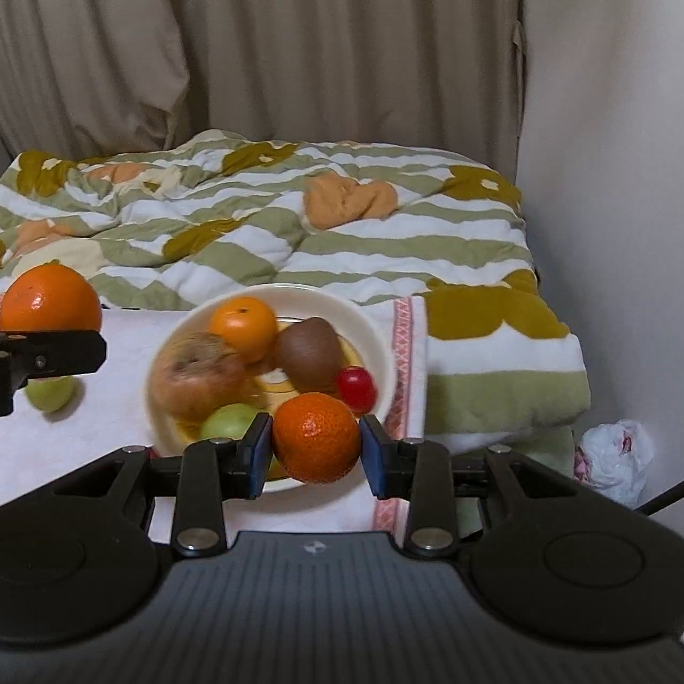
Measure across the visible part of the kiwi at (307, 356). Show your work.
True size ≈ 5.1 cm
Edge pixels: (278, 367), (340, 346)
Apparent size = √((340 - 278)² + (367 - 346)²) = 65 px
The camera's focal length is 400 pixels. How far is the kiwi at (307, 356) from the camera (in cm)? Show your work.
Depth = focal length · true size / apparent size = 400 · 5.1 / 65 = 31.4 cm
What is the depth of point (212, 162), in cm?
110.4
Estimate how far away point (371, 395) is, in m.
0.287
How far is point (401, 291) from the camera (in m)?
0.590
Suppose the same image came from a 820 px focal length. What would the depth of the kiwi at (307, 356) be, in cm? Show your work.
Depth = focal length · true size / apparent size = 820 · 5.1 / 65 = 64.3 cm
